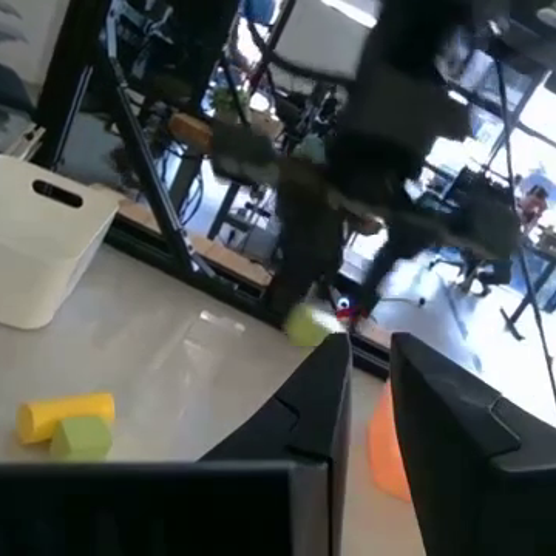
- how far the yellow cylinder at pixel (39, 414) from gripper fingers
(in inches)
- 13.0 inches.
- how far the green block at pixel (81, 439) from gripper fingers
(in inches)
- 12.3 inches.
